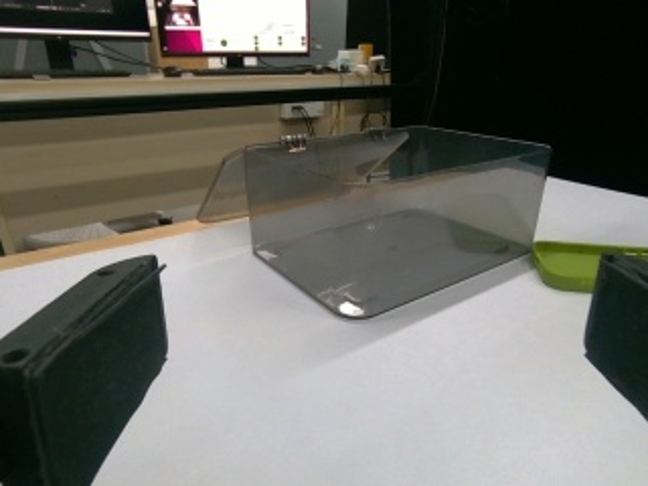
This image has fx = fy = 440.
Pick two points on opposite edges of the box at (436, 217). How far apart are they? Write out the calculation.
Physical size: about 25.8 cm
Edge pixels: (252, 234), (540, 208)
Size in the image = sqrt((540 - 252)^2 + (234 - 208)^2) = 289 px
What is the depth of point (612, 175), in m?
1.156
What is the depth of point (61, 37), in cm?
150.8
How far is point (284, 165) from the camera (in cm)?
31.7
